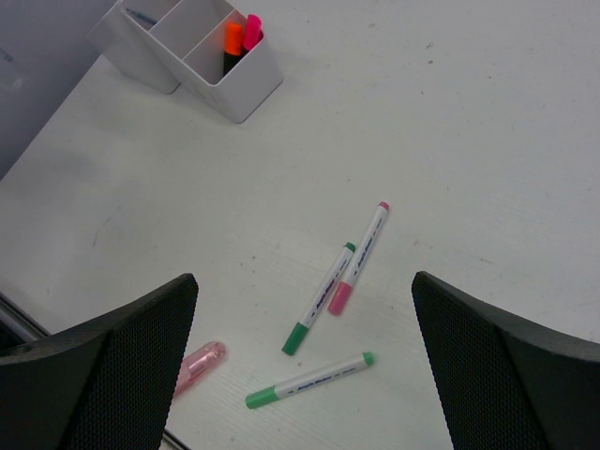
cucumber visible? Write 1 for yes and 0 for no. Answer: 0
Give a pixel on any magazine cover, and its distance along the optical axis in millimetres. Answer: The camera can't see the magazine cover from here.
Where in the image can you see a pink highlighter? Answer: 199,366
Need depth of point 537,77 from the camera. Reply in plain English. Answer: Point 537,77 appears at a camera distance of 390 mm.
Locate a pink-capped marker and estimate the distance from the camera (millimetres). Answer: 360,257, 358 mm
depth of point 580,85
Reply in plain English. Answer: Point 580,85 appears at a camera distance of 372 mm.
